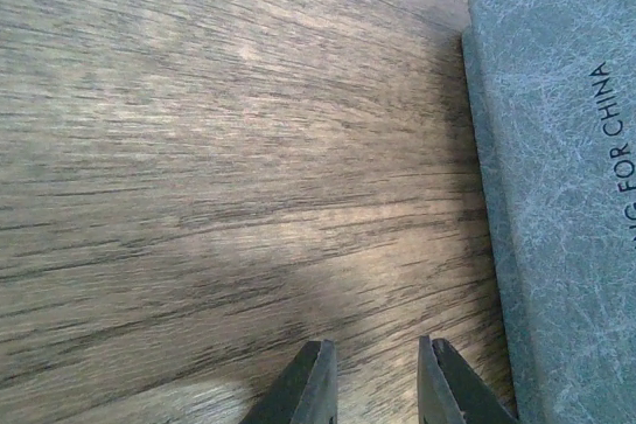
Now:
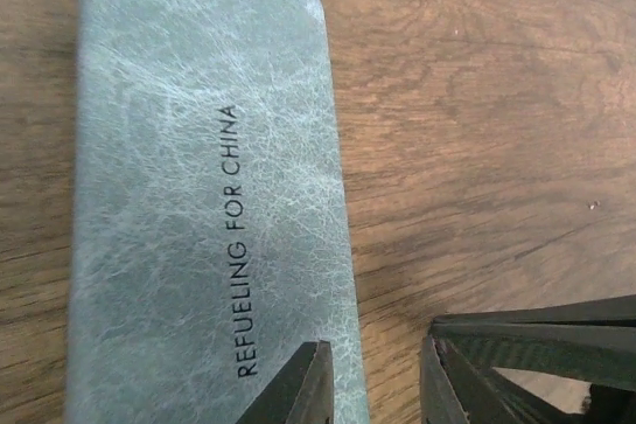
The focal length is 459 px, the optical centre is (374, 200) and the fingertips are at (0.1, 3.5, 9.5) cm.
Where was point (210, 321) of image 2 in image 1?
[618, 284]
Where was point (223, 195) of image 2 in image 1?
[610, 159]
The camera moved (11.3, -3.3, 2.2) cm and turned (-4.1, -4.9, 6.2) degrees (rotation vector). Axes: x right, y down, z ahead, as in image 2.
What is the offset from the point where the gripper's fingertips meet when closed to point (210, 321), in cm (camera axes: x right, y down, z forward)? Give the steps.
In image 1: (618, 284)
Lens distortion: small
With the camera's turn undone = (618, 284) rotated by (4.1, 4.9, -6.2) degrees = (675, 224)
Disparity in x = 675 - 210 = 465 px
Pixels from centre = 675 - 374 = 301 px
Depth = (focal length · move right - pixels from centre · move ahead) / disparity = (459 · 11.3 - 301 · 2.2) / 465 = (5186.7 - 662.2) / 465 = 4524.5 / 465 = 9.7 cm
Right of the camera = (x - centre x) · depth / focal length = (210 - 374) · 9.7 / 459 = -3.5 cm
Down from the camera = (y - centre y) · depth / focal length = (321 - 200) · 9.7 / 459 = 2.6 cm
From the fingertips = (right, down, depth) - fingertips = (-3.5, 2.6, 9.7) - (0.1, 3.5, 9.5) = (-3.6, -0.9, 0.2) cm
Would closing now pinch that exact spot? maybe
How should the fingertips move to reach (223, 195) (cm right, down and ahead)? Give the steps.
In image 1: (610, 159)
Lens distortion: small
With the camera's turn undone = (610, 159) rotated by (4.1, 4.9, -6.2) degrees = (657, 94)
Disparity in x = 657 - 223 = 434 px
Pixels from centre = 657 - 374 = 283 px
Depth = (focal length · move right - pixels from centre · move ahead) / disparity = (459 · 11.3 - 283 · 2.2) / 434 = (5186.7 - 622.6) / 434 = 4564.1 / 434 = 10.5 cm
Right of the camera = (x - centre x) · depth / focal length = (223 - 374) · 10.5 / 459 = -3.5 cm
Down from the camera = (y - centre y) · depth / focal length = (195 - 200) · 10.5 / 459 = -0.1 cm
From the fingertips = (right, down, depth) - fingertips = (-3.5, -0.1, 10.5) - (0.1, 3.5, 9.5) = (-3.6, -3.6, 1.0) cm
Would closing now pinch that exact spot? no
